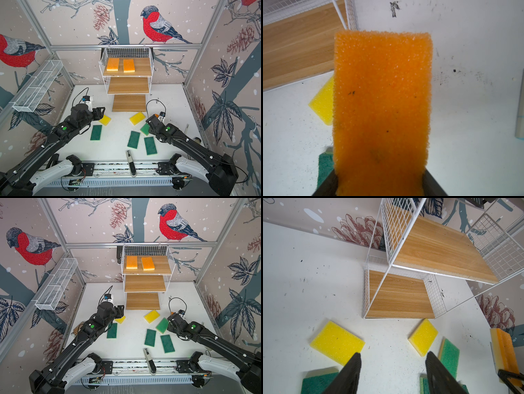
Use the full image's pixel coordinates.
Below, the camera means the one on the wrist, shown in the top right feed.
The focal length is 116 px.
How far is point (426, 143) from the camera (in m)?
0.077
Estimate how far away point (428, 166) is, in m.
0.228
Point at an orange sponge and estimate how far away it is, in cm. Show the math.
Location: (382, 107)
Edges: (333, 117), (430, 120)
Apparent span = sqrt((430 - 333)**2 + (120 - 117)**2) = 97 px
Actual span ~ 6.5 cm
Depth = focal length * actual span / apparent span = 116 * 6.5 / 97 = 7.8 cm
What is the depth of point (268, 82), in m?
0.300
